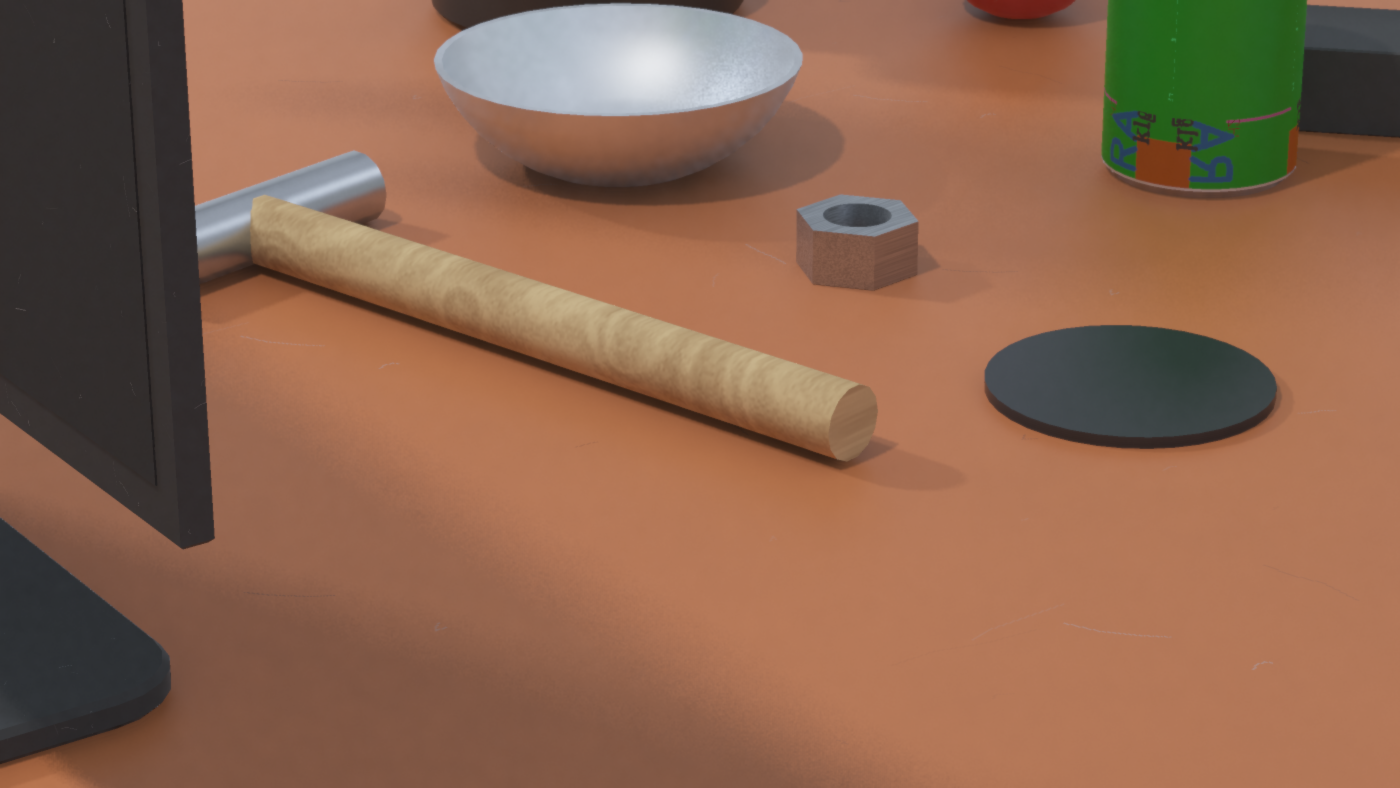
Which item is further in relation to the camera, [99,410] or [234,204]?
[234,204]

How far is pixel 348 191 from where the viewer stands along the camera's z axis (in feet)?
4.289

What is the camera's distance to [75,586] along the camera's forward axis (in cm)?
102.9

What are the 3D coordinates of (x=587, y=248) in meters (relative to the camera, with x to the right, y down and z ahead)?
(-0.041, -0.053, 1.307)

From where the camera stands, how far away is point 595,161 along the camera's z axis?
1335 mm

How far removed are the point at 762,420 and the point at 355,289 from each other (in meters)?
0.182

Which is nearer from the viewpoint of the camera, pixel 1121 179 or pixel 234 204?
pixel 234 204

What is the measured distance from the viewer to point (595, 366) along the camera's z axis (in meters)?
1.179

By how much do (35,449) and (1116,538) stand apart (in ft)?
1.118

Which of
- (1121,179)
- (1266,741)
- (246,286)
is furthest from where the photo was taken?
(1121,179)

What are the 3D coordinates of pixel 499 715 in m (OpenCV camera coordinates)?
(-0.054, 0.087, 0.978)

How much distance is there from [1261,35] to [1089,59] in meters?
0.188

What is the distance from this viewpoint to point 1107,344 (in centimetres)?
121.1

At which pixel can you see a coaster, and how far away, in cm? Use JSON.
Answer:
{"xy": [1130, 386], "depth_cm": 117.7}

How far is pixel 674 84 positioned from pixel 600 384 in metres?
0.272

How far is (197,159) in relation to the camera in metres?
1.397

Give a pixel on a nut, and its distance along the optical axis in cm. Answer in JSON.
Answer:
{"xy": [857, 242], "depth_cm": 126.2}

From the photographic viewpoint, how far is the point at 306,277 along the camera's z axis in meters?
1.264

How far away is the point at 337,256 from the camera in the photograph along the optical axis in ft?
4.092
